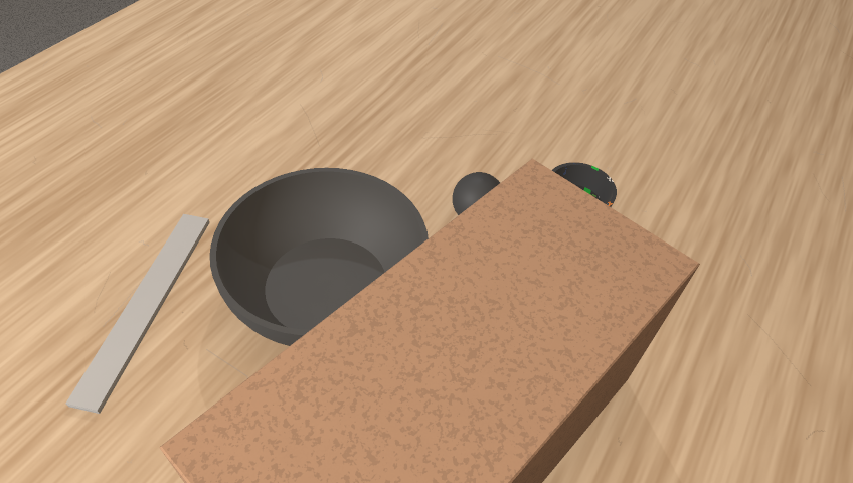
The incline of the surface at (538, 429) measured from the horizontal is 0 deg.
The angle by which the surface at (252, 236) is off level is 60 deg.
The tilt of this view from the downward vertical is 40 deg.
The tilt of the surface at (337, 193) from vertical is 19 deg.
